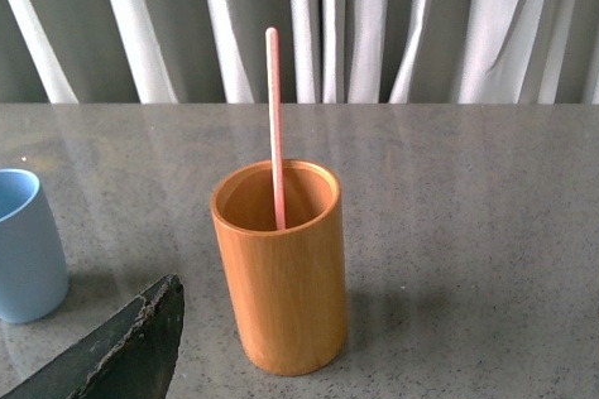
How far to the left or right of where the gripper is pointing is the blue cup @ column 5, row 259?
24.9 cm to the left
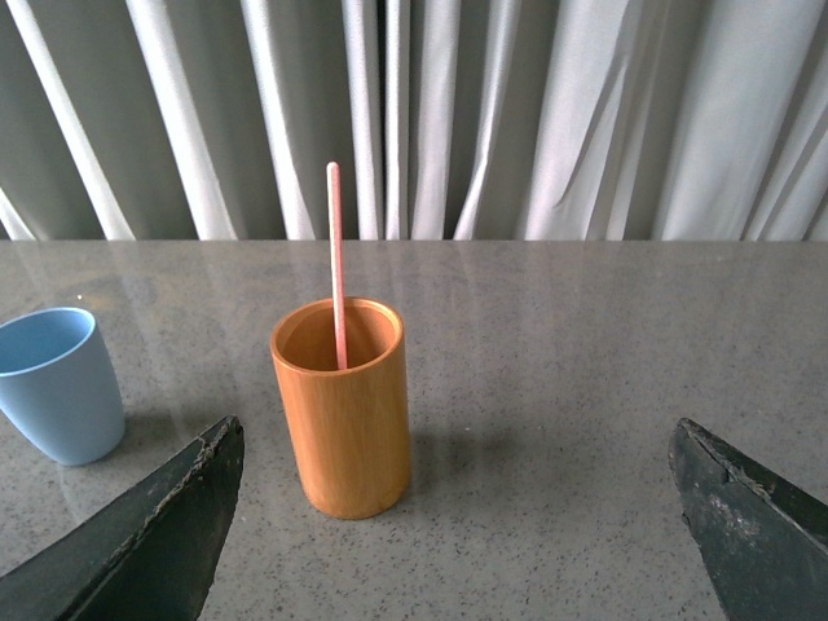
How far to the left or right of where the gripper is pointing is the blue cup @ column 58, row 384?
24.7 cm to the left
